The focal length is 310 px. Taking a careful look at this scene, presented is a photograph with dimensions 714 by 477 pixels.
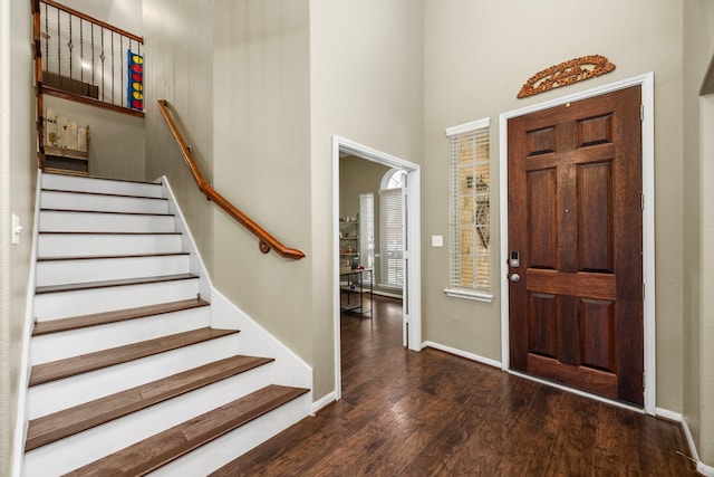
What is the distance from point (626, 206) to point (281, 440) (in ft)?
9.69

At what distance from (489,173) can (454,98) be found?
93 centimetres

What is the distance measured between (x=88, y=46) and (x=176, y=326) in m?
6.71

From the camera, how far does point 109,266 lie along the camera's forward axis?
8.15 ft

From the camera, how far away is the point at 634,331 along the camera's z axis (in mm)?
2289

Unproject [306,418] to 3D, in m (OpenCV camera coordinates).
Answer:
(-0.37, 1.29, 2.22)

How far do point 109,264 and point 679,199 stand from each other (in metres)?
4.24

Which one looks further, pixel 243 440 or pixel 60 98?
pixel 60 98

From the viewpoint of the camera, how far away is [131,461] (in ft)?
4.95

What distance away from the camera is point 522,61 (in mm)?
2857

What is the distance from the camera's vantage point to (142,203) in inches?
133

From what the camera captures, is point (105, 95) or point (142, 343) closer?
point (142, 343)

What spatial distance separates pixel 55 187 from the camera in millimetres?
3092

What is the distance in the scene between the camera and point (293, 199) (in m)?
2.35

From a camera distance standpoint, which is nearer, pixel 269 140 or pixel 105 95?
pixel 269 140

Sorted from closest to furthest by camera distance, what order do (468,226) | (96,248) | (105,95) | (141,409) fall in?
(141,409) < (96,248) < (468,226) < (105,95)

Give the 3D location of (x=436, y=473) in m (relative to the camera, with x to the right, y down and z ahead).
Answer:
(0.44, 1.30, 1.72)

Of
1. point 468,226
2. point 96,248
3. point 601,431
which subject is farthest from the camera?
point 468,226

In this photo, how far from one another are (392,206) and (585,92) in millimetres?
4367

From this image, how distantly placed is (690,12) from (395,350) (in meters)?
3.51

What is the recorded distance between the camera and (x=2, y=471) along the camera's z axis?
1.07m

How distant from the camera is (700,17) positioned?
1.72 metres

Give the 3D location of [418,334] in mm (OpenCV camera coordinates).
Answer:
(693, 1074, 3463)
